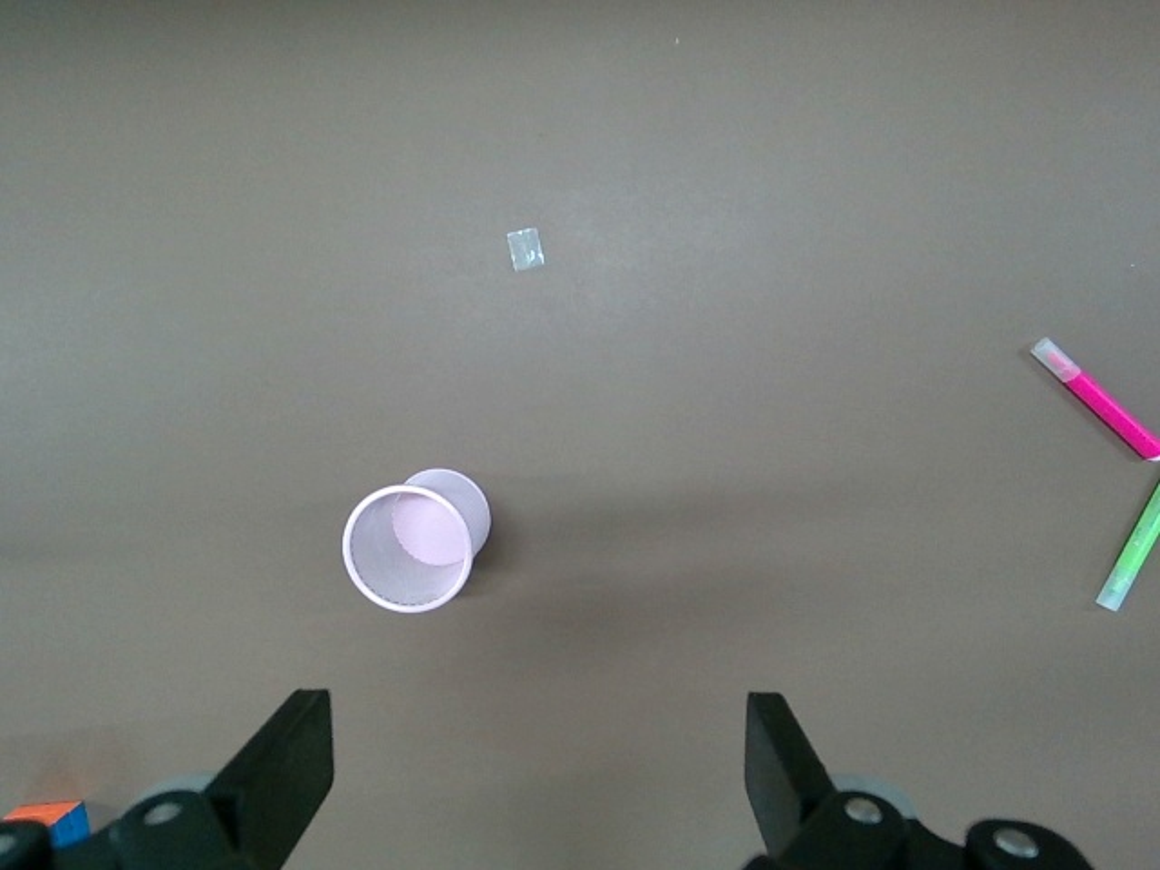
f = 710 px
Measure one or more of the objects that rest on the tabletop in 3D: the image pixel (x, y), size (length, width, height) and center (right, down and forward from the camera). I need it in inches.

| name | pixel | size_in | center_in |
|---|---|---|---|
| white cup | [412, 546] | [3.5, 3.5, 3.9] | [-4.4, 2.8, 20.6] |

